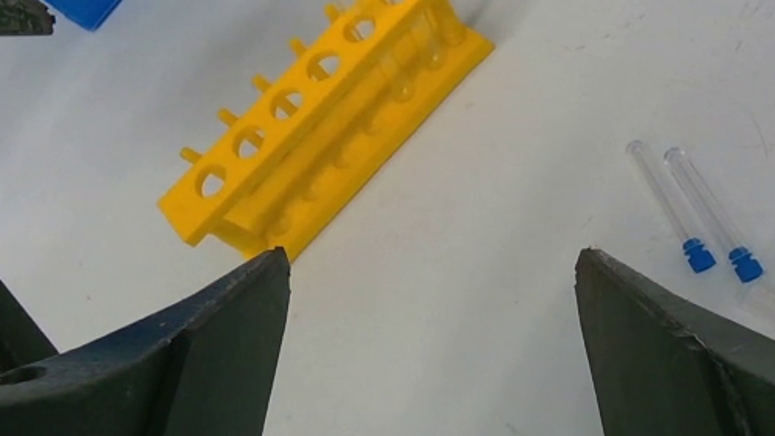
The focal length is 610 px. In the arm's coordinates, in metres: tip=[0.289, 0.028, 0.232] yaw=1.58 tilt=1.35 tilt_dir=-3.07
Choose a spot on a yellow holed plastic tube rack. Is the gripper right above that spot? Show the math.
Yellow holed plastic tube rack: at (241, 205)
Spot straight below the gripper: (548, 388)
Gap right in the image ≈ -0.179 m
Gap up in the image ≈ 0.114 m
Image right, in the arm's axes = (cos(yaw), sin(yaw)) = (cos(1.58), sin(1.58)) = (-0.009, 1.000)
Image up, in the arm's axes = (-sin(yaw), cos(yaw)) = (-1.000, -0.009)
Move = gap right * image right + gap up * image up = -0.179 * (-0.009, 1.000) + 0.114 * (-1.000, -0.009) = (-0.112, -0.180) m
New position = tip + move = (0.289, 0.028) + (-0.112, -0.180) = (0.177, -0.152) m
Distance to move = sqrt((-0.112)^2 + (-0.180)^2) = 0.212 m
Lined up (within 0.02 m)? 0.212 >= 0.02, so no
